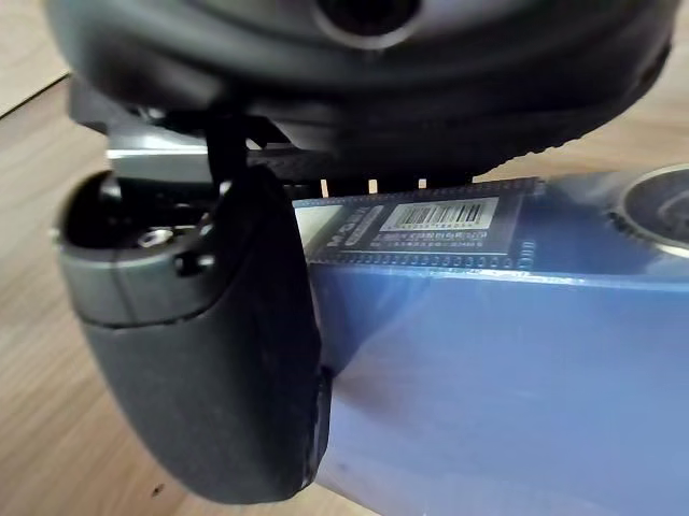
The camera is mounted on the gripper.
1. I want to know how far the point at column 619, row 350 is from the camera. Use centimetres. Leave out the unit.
6.3
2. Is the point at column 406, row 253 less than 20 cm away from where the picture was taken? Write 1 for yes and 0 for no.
1
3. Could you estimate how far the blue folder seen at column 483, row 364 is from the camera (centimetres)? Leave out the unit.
7.7
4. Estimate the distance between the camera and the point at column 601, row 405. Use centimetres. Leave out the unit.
7.2
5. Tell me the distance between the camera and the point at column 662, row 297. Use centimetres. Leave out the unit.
5.5
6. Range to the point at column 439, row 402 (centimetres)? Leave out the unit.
9.0
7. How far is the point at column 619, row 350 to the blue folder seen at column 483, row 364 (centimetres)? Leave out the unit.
2.6
